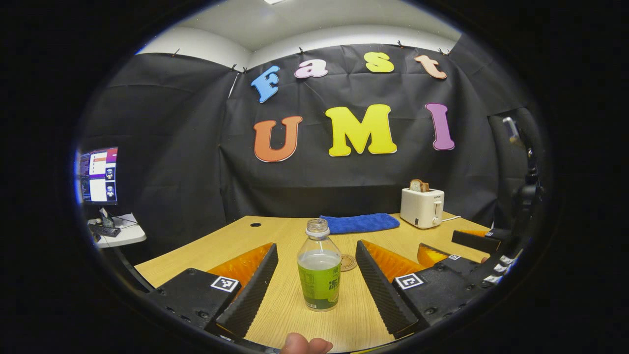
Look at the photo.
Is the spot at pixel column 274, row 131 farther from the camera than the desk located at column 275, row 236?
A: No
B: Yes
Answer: B: Yes
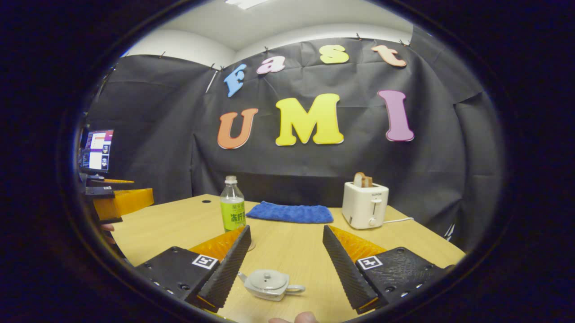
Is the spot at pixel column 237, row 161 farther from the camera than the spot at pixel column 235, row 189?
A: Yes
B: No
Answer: A: Yes
